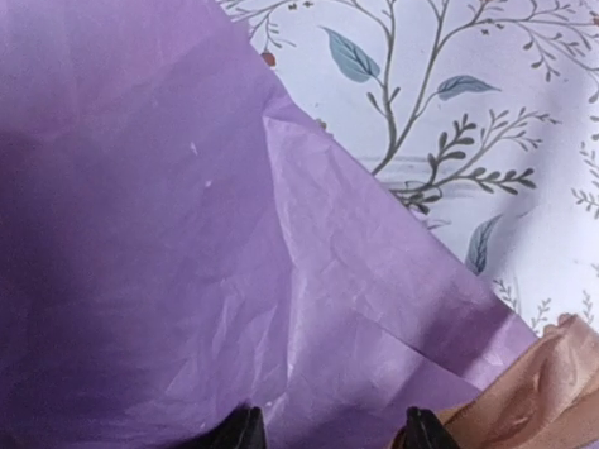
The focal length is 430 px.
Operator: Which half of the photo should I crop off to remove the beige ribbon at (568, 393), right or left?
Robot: right
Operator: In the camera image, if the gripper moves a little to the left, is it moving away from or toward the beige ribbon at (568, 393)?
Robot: away from
